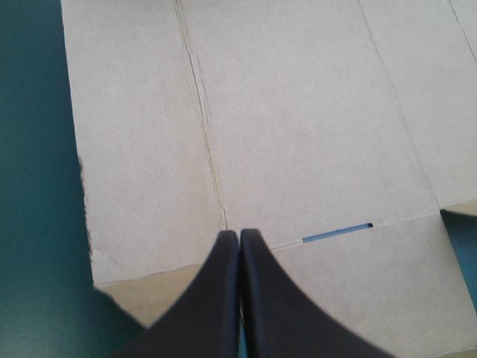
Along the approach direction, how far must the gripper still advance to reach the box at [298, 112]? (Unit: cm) 22.3 centimetres or so.
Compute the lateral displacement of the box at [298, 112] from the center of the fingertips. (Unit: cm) 5.7 centimetres to the right or so.
